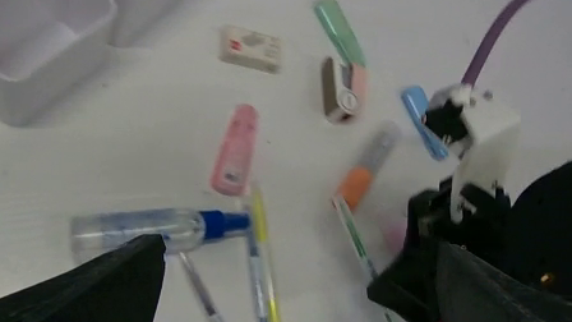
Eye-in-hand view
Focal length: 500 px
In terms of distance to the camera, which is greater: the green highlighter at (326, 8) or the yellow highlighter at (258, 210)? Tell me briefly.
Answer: The green highlighter is more distant.
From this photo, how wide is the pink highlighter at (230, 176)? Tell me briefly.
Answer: It's about 2.7 centimeters across.
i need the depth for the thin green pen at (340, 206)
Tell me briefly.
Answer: I'd estimate 46.2 centimeters.
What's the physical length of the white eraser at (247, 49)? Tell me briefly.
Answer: It comes to about 5.6 centimeters.
